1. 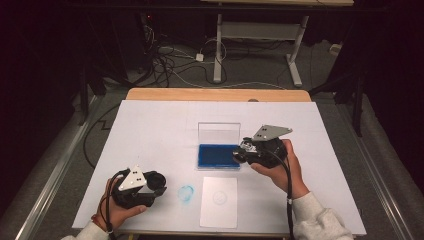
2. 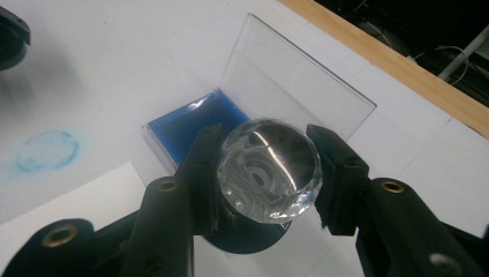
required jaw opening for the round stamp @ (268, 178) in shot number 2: 0.035 meters
